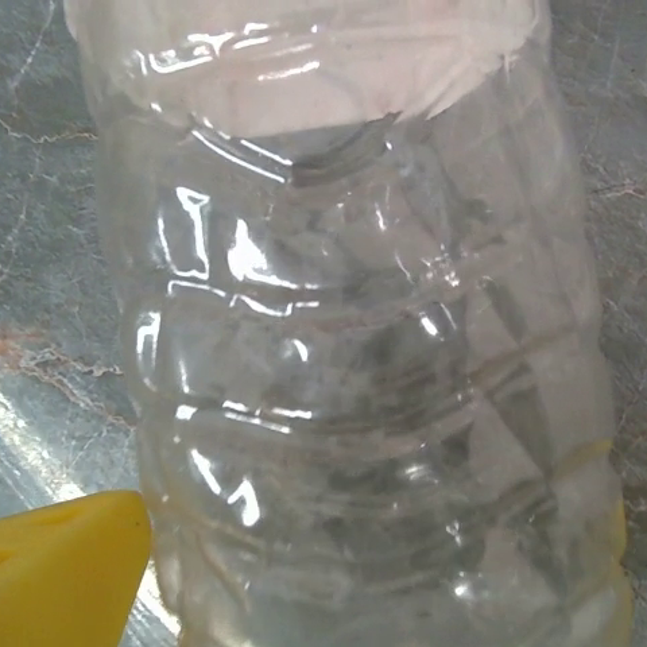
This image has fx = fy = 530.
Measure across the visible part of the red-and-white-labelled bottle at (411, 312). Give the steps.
Real size ~ 10.2 cm
Opposite edges: (124, 359), (595, 283)
Size in the image = sqrt((595 - 124)**2 + (359 - 283)**2) = 477 px
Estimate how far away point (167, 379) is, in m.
0.108
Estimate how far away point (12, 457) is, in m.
0.117
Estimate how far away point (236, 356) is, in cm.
10.2
